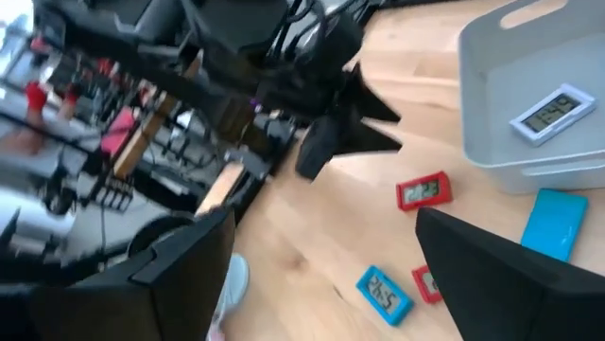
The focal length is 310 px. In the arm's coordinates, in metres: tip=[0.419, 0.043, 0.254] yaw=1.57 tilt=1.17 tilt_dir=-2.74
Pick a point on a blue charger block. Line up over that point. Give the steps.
Blue charger block: pixel (560, 207)
Where the gripper would land: (525, 325)
Gap right in the picture ≈ 0.065 m
Gap up in the picture ≈ 0.085 m
Picture right, in the arm's axes = (cos(yaw), sin(yaw)) = (cos(1.57), sin(1.57)) = (0.001, 1.000)
Picture up, in the arm's axes = (-sin(yaw), cos(yaw)) = (-1.000, 0.001)
Move = gap right · picture right + gap up · picture up = 0.065 · (0.001, 1.000) + 0.085 · (-1.000, 0.001) = (-0.085, 0.065) m
New position = tip + move = (0.419, 0.043) + (-0.085, 0.065) = (0.334, 0.108) m
Length of the move = √((-0.085)² + 0.065²) = 0.107 m
Lined up already (within 0.02 m)? 0.107 ≥ 0.02, so no
